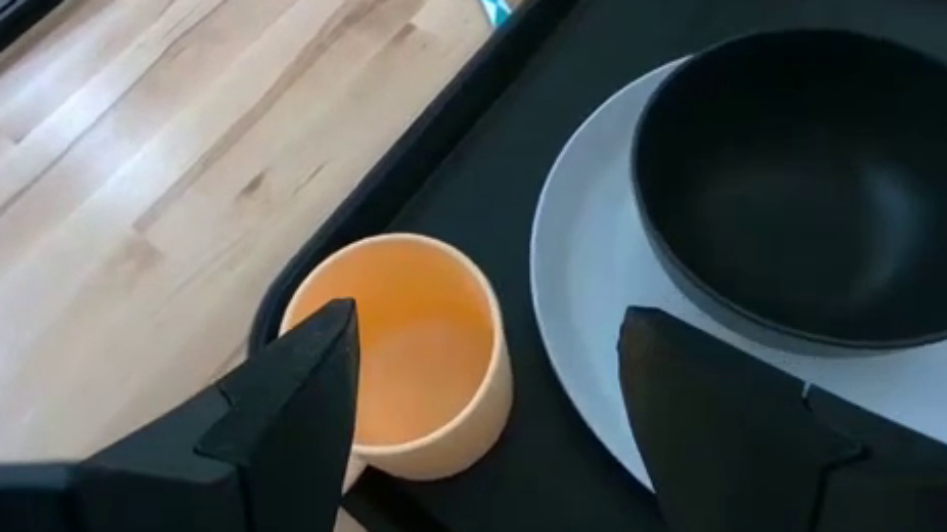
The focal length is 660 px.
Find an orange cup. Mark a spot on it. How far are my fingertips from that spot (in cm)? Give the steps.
Where the fingertips would meet: pixel (490, 328), depth ~ 11.0 cm
Orange cup: pixel (408, 348), depth ~ 34.0 cm
Ahead = object depth - fingertip depth = 34.0 - 11.0 = 23.0 cm
Right of the fingertips ~ -2.1 cm
Down from the fingertips ~ 5.1 cm
Distance = sqrt(ahead**2 + right**2 + down**2) = sqrt(23.0**2 + (-2.1)**2 + 5.1**2) = 23.7 cm
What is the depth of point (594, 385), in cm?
31.7
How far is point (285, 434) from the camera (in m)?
0.069
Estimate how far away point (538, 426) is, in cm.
32.7
